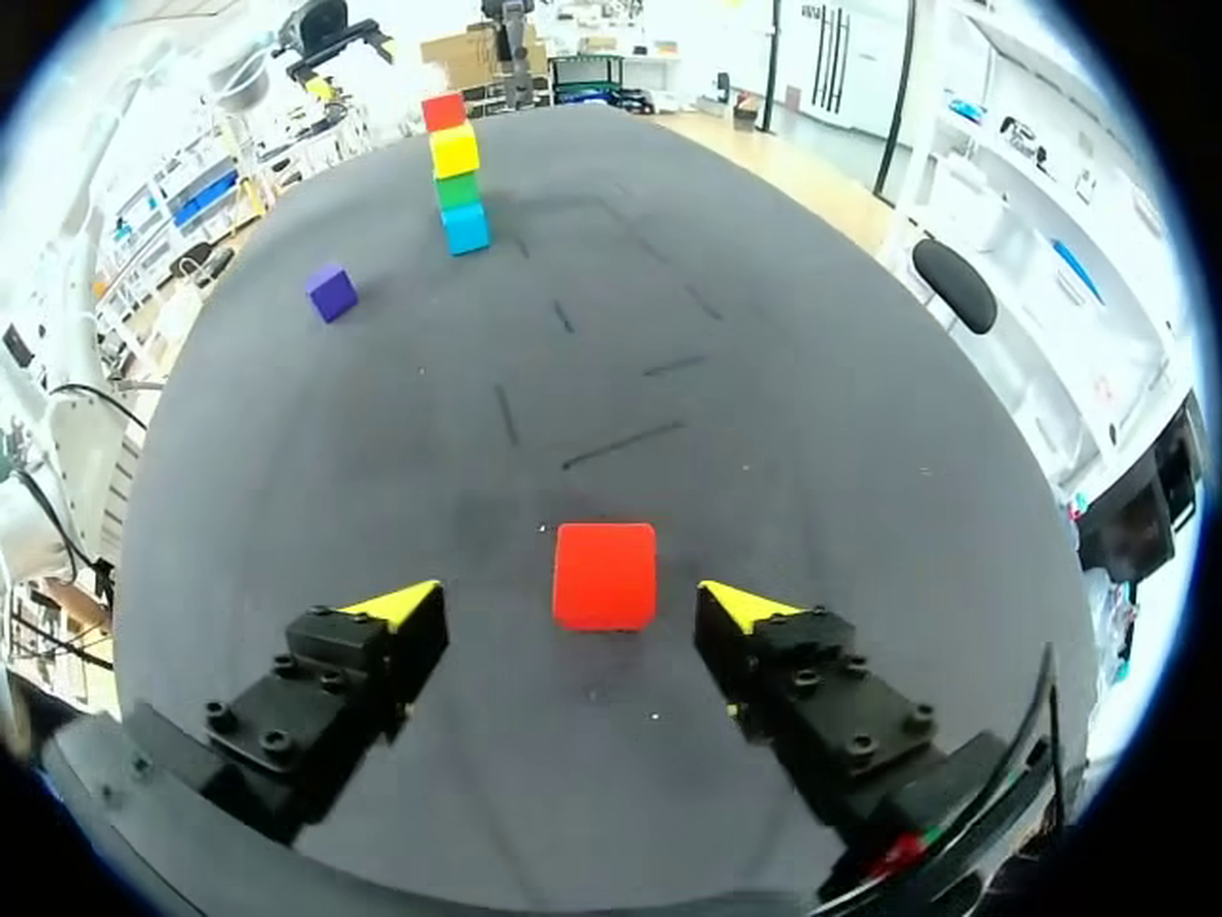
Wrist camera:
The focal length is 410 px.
Seen in the photo, is the purple cube at (333, 295) positioned left or right of the red cube at (604, 587)? Return JSON.
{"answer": "left"}
Is the red cube at (604, 587) thinner than 10 mm in width? Return JSON.
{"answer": false}
Destination is the yellow cube at (455, 151). Moving the red cube at (604, 587) there: closer to the camera or farther from the camera? Return JSON.
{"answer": "farther"}
Starting at the red cube at (604, 587) in the picture, would you move down or up to reach the yellow cube at (455, 151)? Return JSON.
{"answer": "up"}
Which way does the purple cube at (333, 295) need to move relative to the camera to reach the red cube at (604, 587), farther or closer? Return JSON.
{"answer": "closer"}
I need the image direction: is the purple cube at (333, 295) up or down from the red cube at (604, 587) in this shot? Return JSON.
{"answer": "up"}
